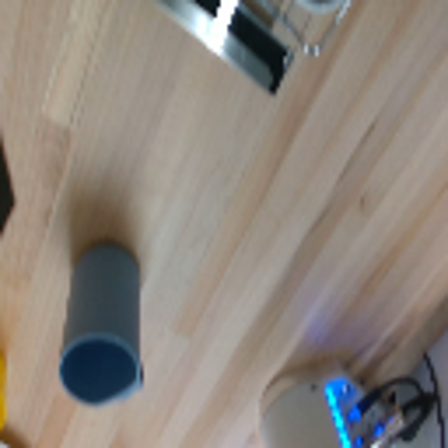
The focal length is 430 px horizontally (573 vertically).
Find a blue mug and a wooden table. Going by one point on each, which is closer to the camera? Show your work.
Blue mug: pixel (103, 323), depth ≈ 41.9 cm
Wooden table: pixel (264, 229), depth ≈ 50.1 cm
Depths: 41.9 < 50.1
Closer: blue mug
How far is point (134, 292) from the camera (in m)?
0.470
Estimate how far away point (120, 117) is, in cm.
41.5
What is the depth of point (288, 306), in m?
0.565
